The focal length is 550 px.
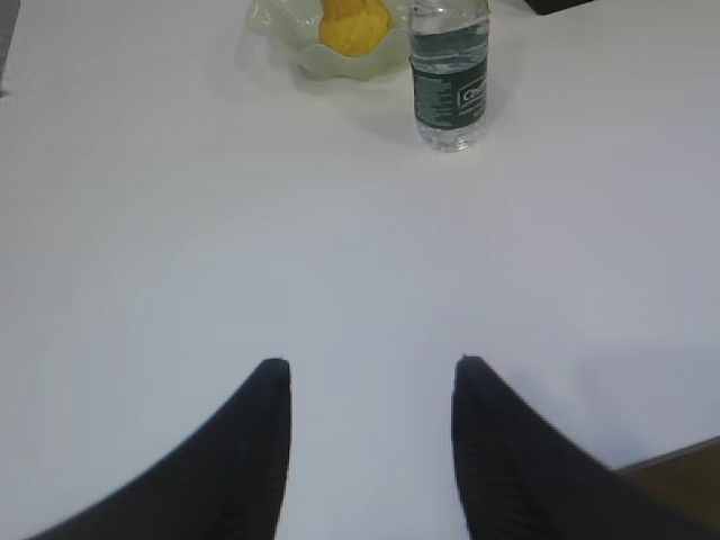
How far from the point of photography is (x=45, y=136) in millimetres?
583

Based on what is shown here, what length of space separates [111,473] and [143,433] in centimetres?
2.8

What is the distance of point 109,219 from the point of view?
0.49 metres

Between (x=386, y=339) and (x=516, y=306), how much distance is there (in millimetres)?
92

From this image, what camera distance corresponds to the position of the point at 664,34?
0.53 meters

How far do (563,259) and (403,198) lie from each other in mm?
134

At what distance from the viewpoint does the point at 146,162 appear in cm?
53.4

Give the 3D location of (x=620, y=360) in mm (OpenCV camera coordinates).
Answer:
(160, 67, 344)

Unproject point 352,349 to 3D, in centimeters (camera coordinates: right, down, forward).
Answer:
(-0.5, 6.6, 37.8)

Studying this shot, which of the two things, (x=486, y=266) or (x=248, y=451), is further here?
(x=486, y=266)

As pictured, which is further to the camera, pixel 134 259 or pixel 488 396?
pixel 134 259

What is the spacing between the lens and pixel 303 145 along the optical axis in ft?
1.69

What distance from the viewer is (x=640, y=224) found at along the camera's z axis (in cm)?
40.3

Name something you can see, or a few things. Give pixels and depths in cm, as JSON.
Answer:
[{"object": "pear", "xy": [353, 25], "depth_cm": 53.0}]

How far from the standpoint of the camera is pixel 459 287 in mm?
394

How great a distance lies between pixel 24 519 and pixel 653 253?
1.457ft

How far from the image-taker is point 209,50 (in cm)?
63.9
